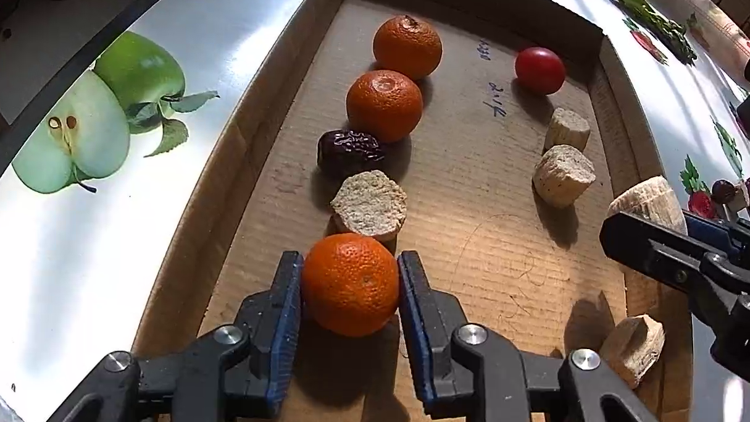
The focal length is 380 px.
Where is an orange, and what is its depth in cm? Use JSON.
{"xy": [350, 288], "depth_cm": 10.2}
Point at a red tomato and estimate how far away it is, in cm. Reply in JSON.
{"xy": [539, 70], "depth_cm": 20.2}
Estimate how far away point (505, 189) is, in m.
0.170
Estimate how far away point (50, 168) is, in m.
0.118
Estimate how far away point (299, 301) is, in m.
0.106
